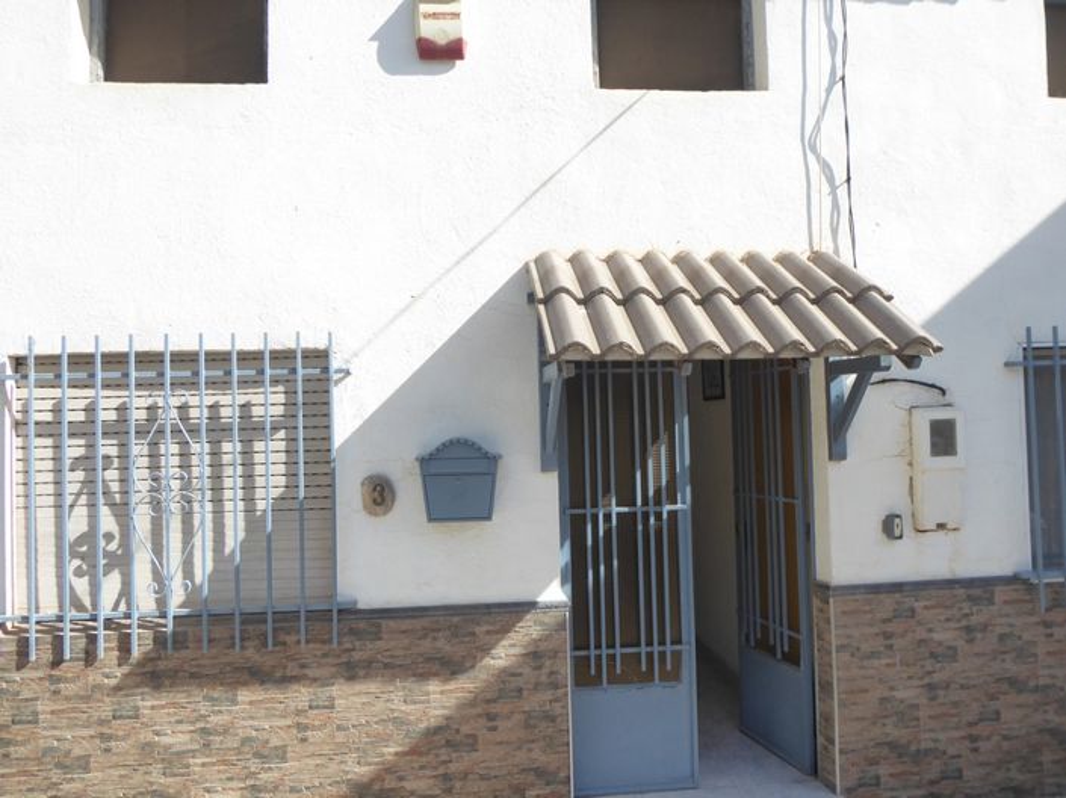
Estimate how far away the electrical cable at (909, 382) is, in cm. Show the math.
Opposite edges: (874, 380), (947, 392)
Real span ~ 33.9 cm
Span in pixels = sqrt((947 - 874)**2 + (392 - 380)**2) = 74 px
Focal length ~ 770 px
Depth = focal length * real span / span in pixels = 770 * 33.9 / 74 = 352.7 cm
